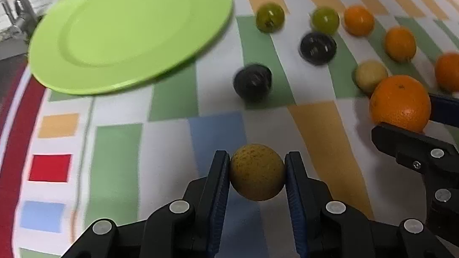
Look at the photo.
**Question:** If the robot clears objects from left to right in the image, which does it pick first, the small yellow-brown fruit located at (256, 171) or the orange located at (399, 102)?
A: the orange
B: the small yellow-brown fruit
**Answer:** B

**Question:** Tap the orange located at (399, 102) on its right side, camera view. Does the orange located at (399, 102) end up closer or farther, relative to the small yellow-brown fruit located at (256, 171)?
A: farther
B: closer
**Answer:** B

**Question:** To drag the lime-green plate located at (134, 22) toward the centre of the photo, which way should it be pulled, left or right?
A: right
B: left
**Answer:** A

